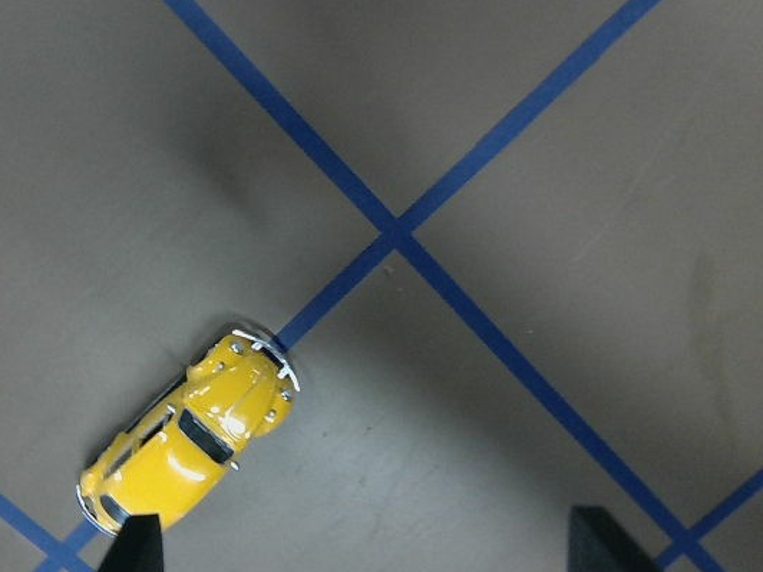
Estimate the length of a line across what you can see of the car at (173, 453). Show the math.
Real size: about 12.4 cm
Opposite edges: (97, 527), (282, 351)
Size in the image = sqrt((282 - 97)^2 + (527 - 351)^2) = 255 px
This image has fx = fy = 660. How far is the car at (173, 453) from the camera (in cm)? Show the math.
Depth = focal length * real size / size in the image = 660 * 12.4 / 255 = 32.1 cm
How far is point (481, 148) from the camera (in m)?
0.313
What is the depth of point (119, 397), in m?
0.331
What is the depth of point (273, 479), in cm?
34.5
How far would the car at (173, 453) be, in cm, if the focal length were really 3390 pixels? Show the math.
Depth = focal length * real size / size in the image = 3390 * 12.4 / 255 = 164.8 cm
